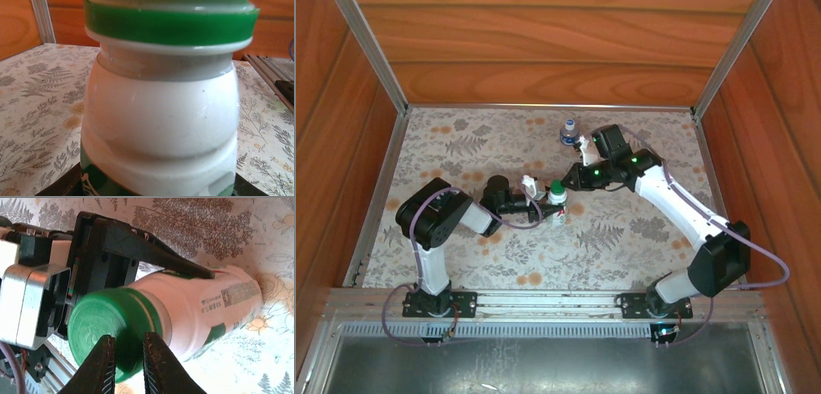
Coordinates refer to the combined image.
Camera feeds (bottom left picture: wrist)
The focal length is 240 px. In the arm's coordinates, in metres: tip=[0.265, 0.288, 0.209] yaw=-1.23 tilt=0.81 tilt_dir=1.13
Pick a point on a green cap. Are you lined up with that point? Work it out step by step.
Green cap: at (105, 324)
Where the gripper would land if lowered vertically: (130, 345)
Gap right in the picture ≈ -0.010 m
Gap up in the picture ≈ 0.008 m
Picture right, in the arm's axes = (cos(yaw), sin(yaw)) = (cos(-1.23), sin(-1.23)) = (0.334, -0.942)
Picture up, in the arm's axes = (-sin(yaw), cos(yaw)) = (0.942, 0.334)
Move = gap right × picture right + gap up × picture up = -0.010 × (0.334, -0.942) + 0.008 × (0.942, 0.334) = (0.004, 0.012) m
Goal = tip + move = (0.265, 0.288) + (0.004, 0.012) = (0.269, 0.300) m
Length of the move = √(0.004² + 0.012²) = 0.013 m
Lined up (within 0.02 m)? 0.013 < 0.02, so yes
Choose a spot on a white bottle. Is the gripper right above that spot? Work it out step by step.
White bottle: at (205, 299)
Where the gripper would land if lowered vertically: (130, 345)
Gap right in the picture ≈ 0.009 m
Gap up in the picture ≈ 0.014 m
Picture right, in the arm's axes = (cos(yaw), sin(yaw)) = (cos(-1.23), sin(-1.23)) = (0.334, -0.942)
Picture up, in the arm's axes = (-sin(yaw), cos(yaw)) = (0.942, 0.334)
Move = gap right × picture right + gap up × picture up = 0.009 × (0.334, -0.942) + 0.014 × (0.942, 0.334) = (0.016, -0.004) m
Goal = tip + move = (0.265, 0.288) + (0.016, -0.004) = (0.281, 0.284) m
Length of the move = √(0.016² + (-0.004)²) = 0.016 m
Lined up (within 0.02 m)? 0.016 < 0.02, so yes
